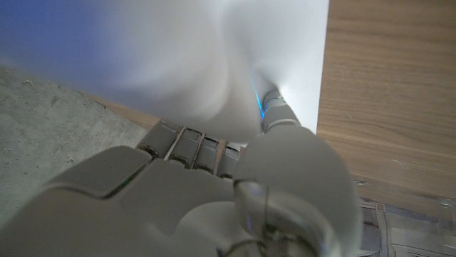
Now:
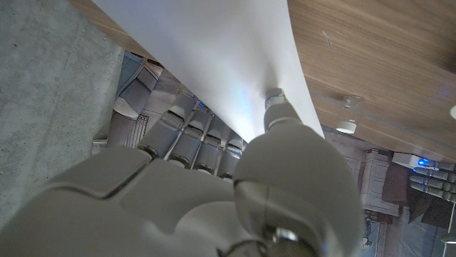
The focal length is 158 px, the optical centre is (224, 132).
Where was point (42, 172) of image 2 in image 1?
out of view
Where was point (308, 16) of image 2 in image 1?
[371, 151]
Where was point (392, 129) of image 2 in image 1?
out of view
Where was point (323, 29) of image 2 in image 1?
[392, 158]
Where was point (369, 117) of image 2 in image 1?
out of view
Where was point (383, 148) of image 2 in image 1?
out of view
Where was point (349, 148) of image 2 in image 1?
out of view
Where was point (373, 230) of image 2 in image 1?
out of view
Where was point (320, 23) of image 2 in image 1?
[388, 155]
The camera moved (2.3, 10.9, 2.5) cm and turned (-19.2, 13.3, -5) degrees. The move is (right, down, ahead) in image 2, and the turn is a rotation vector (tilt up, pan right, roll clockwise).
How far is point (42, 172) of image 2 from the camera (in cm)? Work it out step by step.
In image 1: out of view, so can't triangulate
Depth by eye: about 49.6 cm
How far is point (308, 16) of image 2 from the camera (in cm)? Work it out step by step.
In image 1: (371, 151)
Lens distortion: small, but non-square pixels can throw off triangulation
Depth by eye: about 21.8 cm
